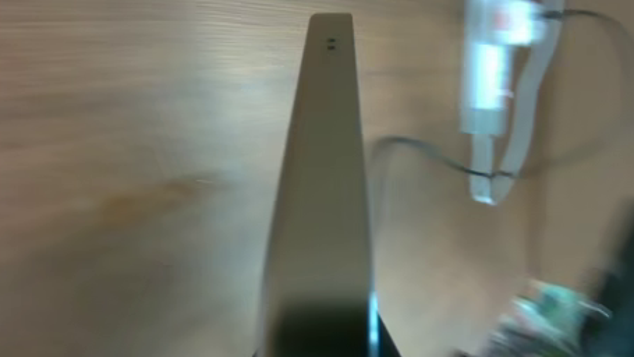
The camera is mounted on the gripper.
1. Which one is closer to the lens, pixel x=491, y=342 or pixel x=223, y=50, in this image? Use a full sentence.
Comparing pixel x=491, y=342 with pixel x=223, y=50, the nearer to the camera is pixel x=223, y=50.
2. Which one is closer to the lens, pixel x=427, y=24 or pixel x=576, y=158, in this image? Use a full sentence.
Comparing pixel x=427, y=24 with pixel x=576, y=158, the nearer to the camera is pixel x=427, y=24.
3. Which one is closer to the lens, pixel x=482, y=25 or pixel x=609, y=162, in this image? Use a full sentence.
Comparing pixel x=482, y=25 with pixel x=609, y=162, the nearer to the camera is pixel x=482, y=25.
4. what depth is pixel x=105, y=241 at
Use a full sentence.
The depth of pixel x=105, y=241 is 20.6 cm.
5. I need the actual distance from pixel x=482, y=25 to pixel x=609, y=162, not the on-screen one. Use a full sentence.
Measured point to point, pixel x=482, y=25 and pixel x=609, y=162 are 49.8 cm apart.
6. How long would a straight line from pixel x=223, y=50 to pixel x=491, y=342 be? Use a full sentence.
A straight line from pixel x=223, y=50 to pixel x=491, y=342 would be 68.6 cm long.
7. Find the real distance, not the image one, between pixel x=576, y=158 and pixel x=427, y=24. Use a full sentence.
The straight-line distance between pixel x=576, y=158 and pixel x=427, y=24 is 59.5 cm.
